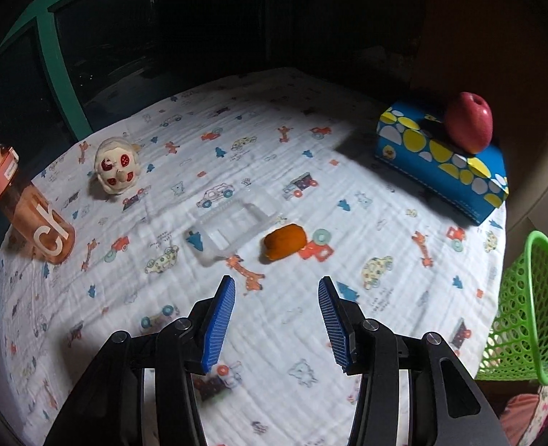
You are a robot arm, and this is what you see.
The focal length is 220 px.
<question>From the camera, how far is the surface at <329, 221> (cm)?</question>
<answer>roughly 26 centimeters</answer>
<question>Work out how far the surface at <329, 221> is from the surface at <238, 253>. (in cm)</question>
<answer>roughly 11 centimeters</answer>
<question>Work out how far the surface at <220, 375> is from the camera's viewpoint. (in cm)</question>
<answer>roughly 17 centimeters</answer>
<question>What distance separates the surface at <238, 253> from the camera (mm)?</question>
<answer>roughly 241 millimeters</answer>
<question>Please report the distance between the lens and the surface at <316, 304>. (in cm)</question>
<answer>roughly 21 centimeters</answer>
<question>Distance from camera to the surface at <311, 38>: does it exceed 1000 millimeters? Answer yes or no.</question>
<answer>no</answer>
